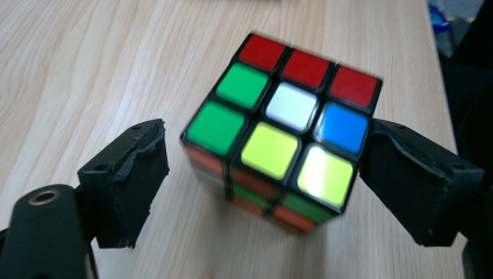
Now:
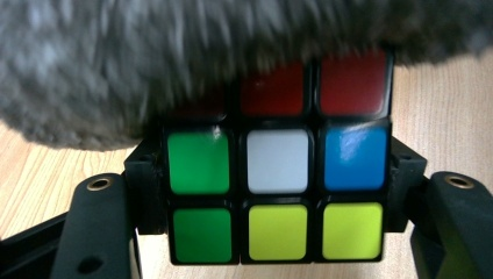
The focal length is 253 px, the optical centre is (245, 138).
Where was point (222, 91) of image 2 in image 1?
moved
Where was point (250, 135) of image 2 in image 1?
moved
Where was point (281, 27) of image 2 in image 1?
moved
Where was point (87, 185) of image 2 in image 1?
on the gripper
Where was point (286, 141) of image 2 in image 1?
moved
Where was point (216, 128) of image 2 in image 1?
moved
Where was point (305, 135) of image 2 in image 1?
moved
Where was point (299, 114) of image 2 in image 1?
moved
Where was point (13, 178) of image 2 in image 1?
out of view
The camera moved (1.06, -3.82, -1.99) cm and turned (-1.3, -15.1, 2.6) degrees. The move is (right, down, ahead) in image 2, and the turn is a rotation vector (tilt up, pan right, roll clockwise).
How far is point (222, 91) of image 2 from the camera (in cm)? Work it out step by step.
In image 1: it moved, so can't triangulate
Depth by eye ≈ 6.7 cm
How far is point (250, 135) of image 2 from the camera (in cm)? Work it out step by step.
In image 1: it moved, so can't triangulate
Depth by eye ≈ 7.0 cm
